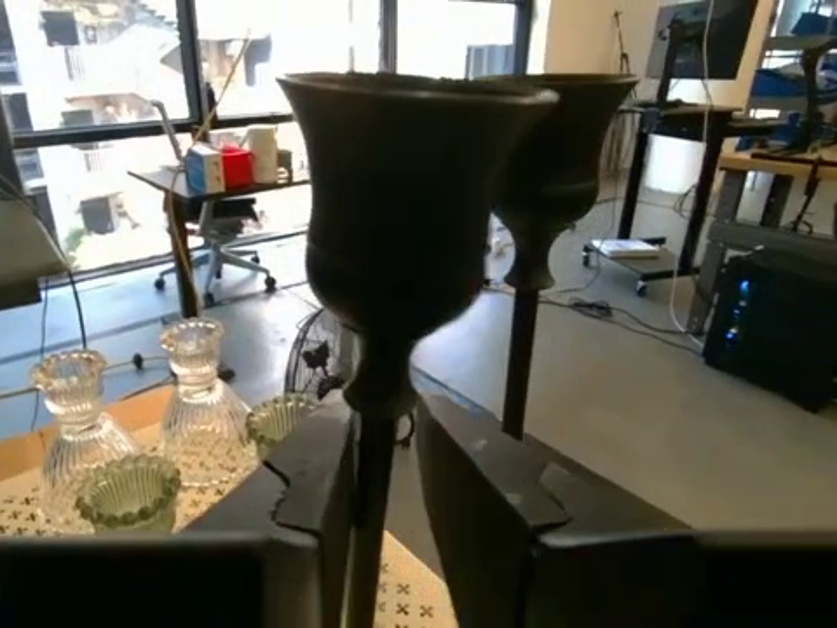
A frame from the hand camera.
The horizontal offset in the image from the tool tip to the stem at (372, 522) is five millimetres to the left.
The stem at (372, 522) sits ninety-four millimetres from the camera.
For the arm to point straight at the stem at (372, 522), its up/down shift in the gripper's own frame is ten millimetres down.
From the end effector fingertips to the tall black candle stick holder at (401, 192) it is fifty-one millimetres.
